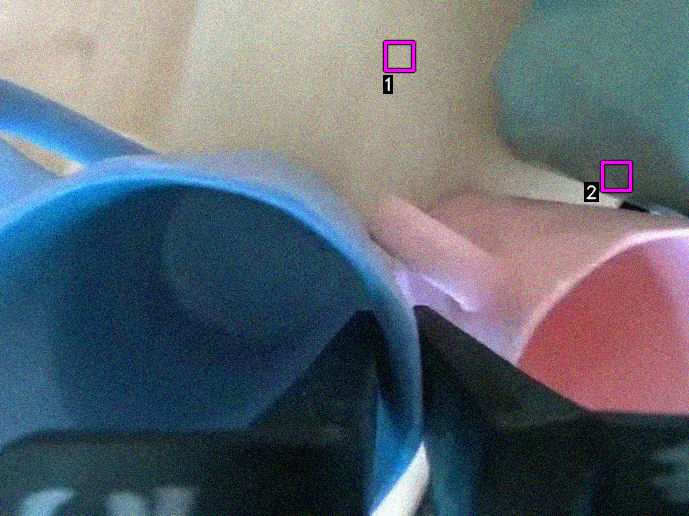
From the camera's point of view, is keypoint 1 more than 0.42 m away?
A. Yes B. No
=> B
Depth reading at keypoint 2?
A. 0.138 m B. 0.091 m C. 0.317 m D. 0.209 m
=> A
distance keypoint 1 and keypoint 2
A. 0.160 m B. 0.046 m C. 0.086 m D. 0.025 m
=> C
